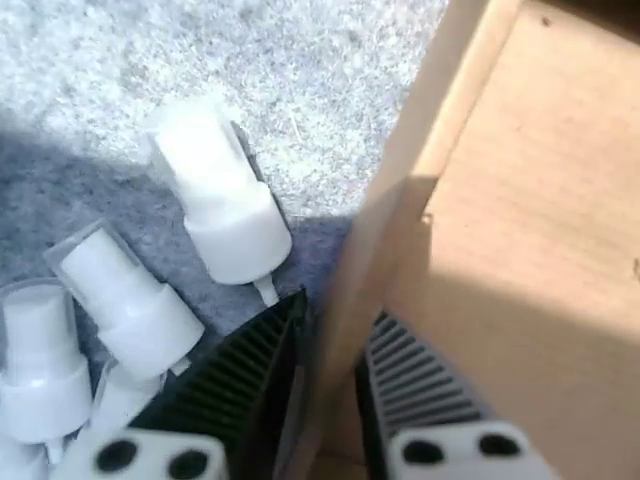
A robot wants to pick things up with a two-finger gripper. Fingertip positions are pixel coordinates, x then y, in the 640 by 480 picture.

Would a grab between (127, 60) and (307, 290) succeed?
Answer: No

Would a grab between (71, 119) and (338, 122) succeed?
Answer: Yes

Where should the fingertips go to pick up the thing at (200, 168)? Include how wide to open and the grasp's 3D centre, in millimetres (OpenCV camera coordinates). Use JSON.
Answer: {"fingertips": [[146, 215], [304, 148]], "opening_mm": 44, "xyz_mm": [-24, -14, 113]}

